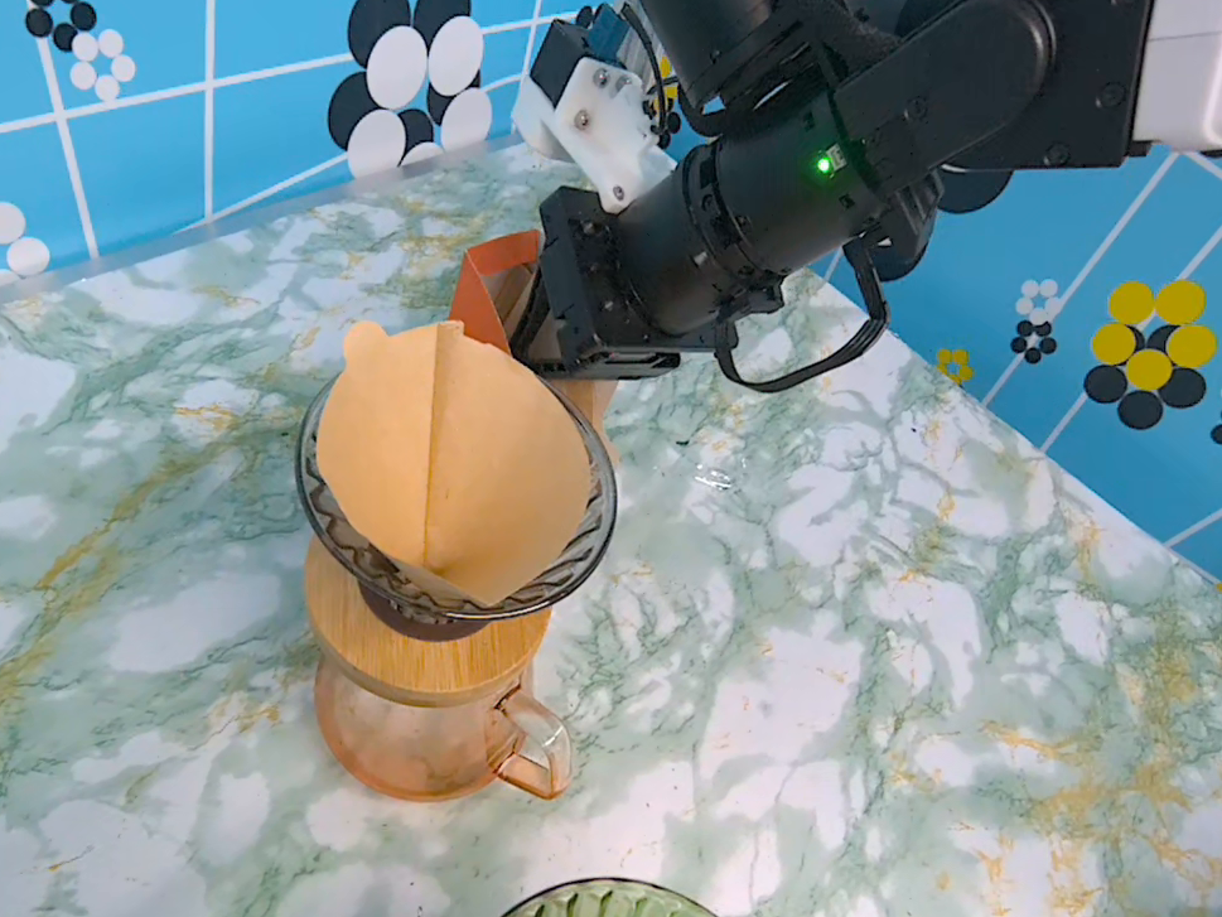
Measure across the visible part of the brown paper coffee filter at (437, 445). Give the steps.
Actual size ≈ 9.6 cm
Opposite edges: (346, 363), (559, 554)
Size in the image = √((559 - 346)² + (554 - 363)²) = 286 px
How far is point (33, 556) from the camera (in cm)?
42.1
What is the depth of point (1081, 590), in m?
0.554
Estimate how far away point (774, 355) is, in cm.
63.0
